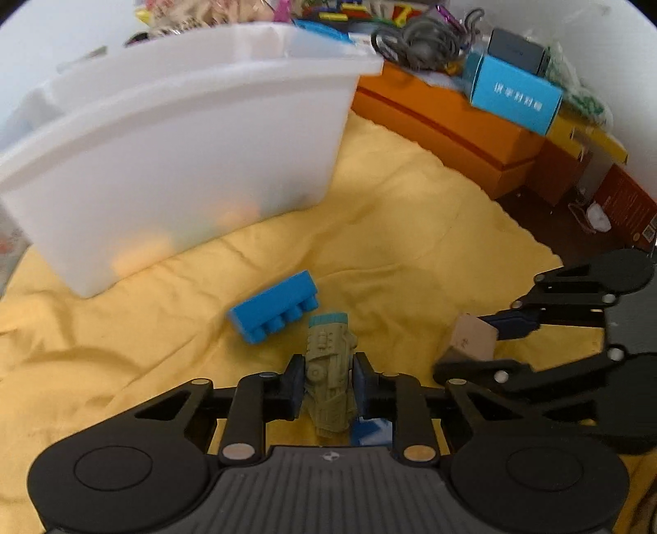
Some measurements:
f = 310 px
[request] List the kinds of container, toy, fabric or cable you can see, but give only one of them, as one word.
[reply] tub
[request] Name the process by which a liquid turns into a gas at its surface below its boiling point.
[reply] evaporation
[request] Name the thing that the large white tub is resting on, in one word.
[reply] cloth
[request] Tell me the distance from the viewpoint to the blue building brick at (274, 306). I need it in cm. Roughly is fine. Just the number.
[reply] 16
[request] Check whether the distance from the camera to the white plastic bin at (185, 164) is below 30 cm.
[reply] yes
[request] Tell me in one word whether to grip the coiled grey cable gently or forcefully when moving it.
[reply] gently
[request] depth from camera for the yellow cloth at (390, 230)
I need it in cm. Roughly is fine. Just the number.
[reply] 24
[request] For this image, determine the depth of the spot at (579, 282). I need it in cm. Roughly is fine. Just the number.
[reply] 14
